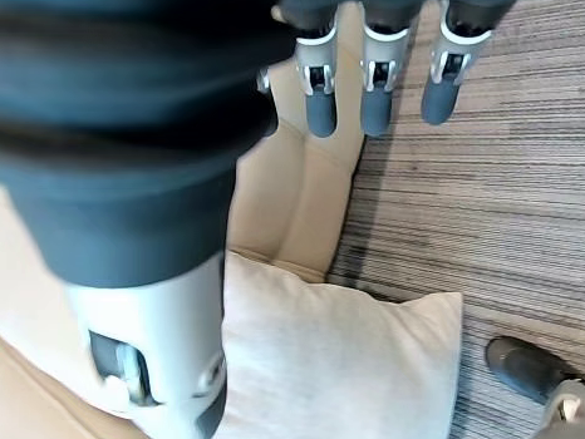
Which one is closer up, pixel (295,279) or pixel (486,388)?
pixel (295,279)

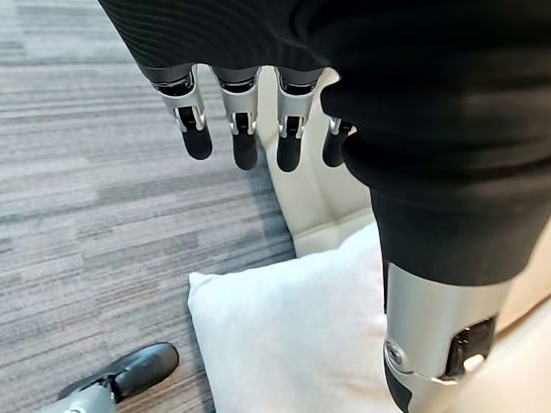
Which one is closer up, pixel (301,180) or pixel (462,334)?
pixel (462,334)

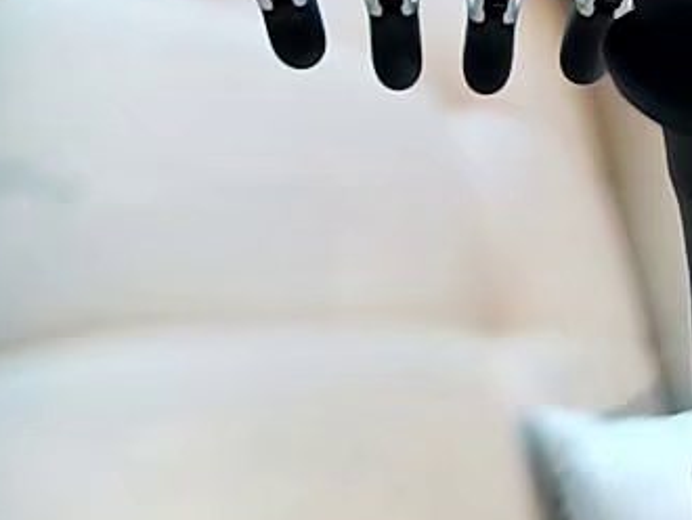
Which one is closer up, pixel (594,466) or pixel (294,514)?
pixel (294,514)

